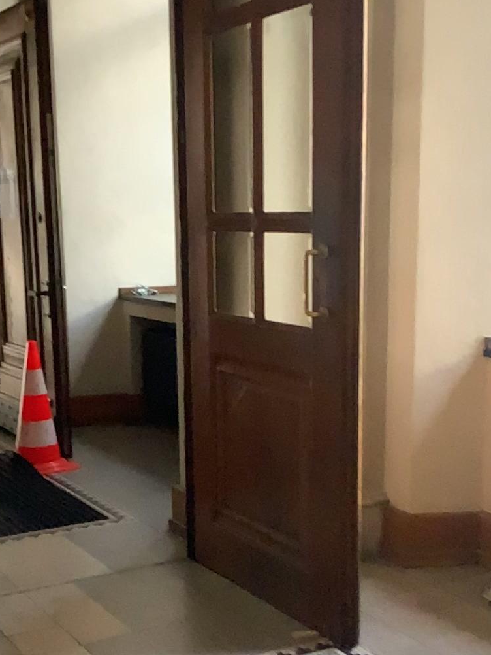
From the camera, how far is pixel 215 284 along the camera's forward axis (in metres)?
4.23

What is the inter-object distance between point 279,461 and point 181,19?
176 cm

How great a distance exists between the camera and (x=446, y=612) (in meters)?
3.71

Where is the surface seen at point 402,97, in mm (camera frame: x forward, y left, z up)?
(4198, -612, 893)

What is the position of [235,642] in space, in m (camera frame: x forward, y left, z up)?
(3.46, 0.03, -1.07)

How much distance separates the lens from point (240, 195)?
4.13 meters

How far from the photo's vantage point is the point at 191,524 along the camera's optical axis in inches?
168

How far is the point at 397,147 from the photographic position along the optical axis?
13.9ft

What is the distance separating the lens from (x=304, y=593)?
360 cm

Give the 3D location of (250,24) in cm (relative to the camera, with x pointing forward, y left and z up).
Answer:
(392, -2, 110)

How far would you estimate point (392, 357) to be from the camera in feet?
14.3

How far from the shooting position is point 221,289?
4.22 meters

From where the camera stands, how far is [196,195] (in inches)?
168
